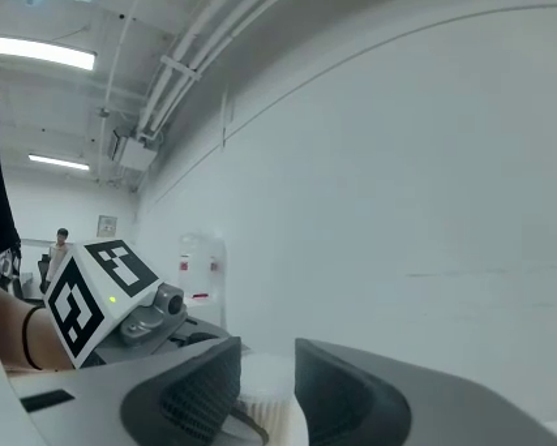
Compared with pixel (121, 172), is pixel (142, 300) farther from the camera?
no

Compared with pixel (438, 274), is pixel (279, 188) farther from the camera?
yes

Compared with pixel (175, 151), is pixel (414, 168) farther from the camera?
no

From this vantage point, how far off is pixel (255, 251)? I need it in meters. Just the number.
1.077

